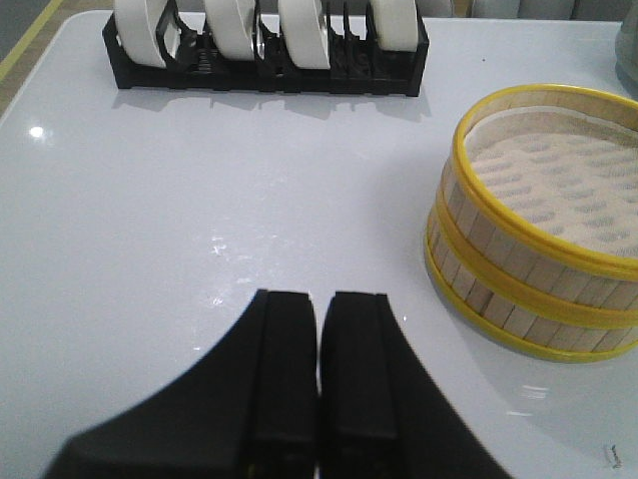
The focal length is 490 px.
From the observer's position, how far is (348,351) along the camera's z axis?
9.4cm

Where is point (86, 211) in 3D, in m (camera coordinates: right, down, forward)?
(-0.237, -0.028, 0.504)

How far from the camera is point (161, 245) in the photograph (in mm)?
479

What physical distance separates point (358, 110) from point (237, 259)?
27.8 centimetres

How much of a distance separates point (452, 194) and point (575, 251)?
0.106 m

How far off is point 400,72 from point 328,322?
1.938 ft

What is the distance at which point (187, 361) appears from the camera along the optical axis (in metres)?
0.404

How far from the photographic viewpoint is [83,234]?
484 millimetres

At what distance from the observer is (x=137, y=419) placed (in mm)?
70

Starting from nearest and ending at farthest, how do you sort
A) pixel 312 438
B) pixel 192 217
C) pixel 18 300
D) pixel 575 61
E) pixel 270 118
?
1. pixel 312 438
2. pixel 18 300
3. pixel 192 217
4. pixel 270 118
5. pixel 575 61

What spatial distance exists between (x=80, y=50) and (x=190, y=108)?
0.717 feet

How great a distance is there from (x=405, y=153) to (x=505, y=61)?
0.275 metres

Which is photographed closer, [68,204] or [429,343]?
[429,343]

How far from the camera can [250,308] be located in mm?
105

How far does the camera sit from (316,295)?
450mm

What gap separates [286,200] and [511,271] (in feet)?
0.805

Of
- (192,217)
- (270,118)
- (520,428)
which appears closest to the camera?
(520,428)

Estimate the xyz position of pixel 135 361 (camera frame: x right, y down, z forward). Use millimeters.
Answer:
(-148, 98, 404)

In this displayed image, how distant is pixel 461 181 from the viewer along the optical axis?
0.380 m

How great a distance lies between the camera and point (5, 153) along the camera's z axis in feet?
1.822

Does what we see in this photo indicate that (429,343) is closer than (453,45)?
Yes

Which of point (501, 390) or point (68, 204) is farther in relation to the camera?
point (68, 204)

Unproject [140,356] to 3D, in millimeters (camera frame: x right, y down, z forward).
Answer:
(-145, 94, 406)
